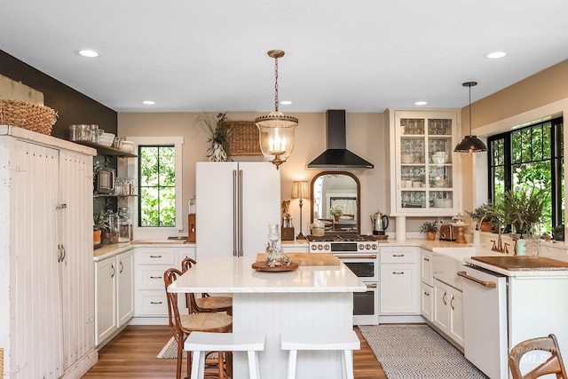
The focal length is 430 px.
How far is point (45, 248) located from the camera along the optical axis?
2.94m

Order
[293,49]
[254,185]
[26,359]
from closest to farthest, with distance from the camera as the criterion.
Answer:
[26,359], [293,49], [254,185]

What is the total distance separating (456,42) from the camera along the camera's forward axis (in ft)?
10.1

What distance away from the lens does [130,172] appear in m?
5.44

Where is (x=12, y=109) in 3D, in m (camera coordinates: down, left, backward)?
(-0.49, 1.68, -2.66)

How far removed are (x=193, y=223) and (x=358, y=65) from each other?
262 cm

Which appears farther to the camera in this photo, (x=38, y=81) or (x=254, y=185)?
(x=254, y=185)

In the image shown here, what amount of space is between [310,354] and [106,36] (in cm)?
252

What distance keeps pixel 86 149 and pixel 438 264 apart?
136 inches

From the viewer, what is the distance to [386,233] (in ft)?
18.0

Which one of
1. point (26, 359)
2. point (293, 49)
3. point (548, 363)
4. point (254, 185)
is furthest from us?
point (254, 185)

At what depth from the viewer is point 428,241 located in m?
5.08

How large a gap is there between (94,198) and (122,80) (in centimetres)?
144

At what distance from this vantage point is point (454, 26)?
109 inches

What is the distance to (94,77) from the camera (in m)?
3.90

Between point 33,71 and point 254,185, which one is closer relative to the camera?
point 33,71

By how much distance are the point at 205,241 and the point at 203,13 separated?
2.80m

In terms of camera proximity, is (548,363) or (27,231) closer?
(548,363)

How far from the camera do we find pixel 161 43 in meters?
3.08

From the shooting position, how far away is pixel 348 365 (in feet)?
7.84

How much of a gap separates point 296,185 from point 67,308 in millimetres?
2945

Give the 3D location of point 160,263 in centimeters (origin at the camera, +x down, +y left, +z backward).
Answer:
(84, 141, -488)

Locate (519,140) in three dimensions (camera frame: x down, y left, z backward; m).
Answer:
(-0.50, -2.41, -4.40)
